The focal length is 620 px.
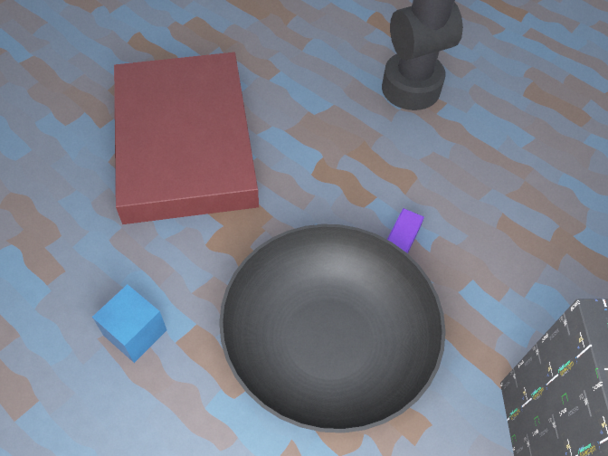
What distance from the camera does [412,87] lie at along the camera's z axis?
0.686 meters

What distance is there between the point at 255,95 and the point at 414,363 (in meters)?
0.364

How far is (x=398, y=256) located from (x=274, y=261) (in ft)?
0.371

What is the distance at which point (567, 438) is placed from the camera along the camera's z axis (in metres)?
0.416

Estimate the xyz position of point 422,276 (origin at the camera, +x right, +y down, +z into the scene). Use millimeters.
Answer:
(104, 42, 545)

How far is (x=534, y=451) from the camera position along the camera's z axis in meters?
0.470

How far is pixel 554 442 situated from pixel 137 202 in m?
0.410

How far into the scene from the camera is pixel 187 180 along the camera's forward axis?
2.004 ft

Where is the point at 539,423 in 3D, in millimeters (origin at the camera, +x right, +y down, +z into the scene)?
(173, 144, 460)

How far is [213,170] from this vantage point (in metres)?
0.618

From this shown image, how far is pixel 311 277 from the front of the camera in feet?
1.912

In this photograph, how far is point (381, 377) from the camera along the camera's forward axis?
534 millimetres

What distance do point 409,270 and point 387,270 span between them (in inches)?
0.87

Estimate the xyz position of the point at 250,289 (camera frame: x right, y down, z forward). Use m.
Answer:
(-0.049, 0.056, 0.556)

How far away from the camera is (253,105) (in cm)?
71.2

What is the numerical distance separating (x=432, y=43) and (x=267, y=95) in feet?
0.644

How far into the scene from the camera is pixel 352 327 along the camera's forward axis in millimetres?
562

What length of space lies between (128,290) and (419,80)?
1.276ft
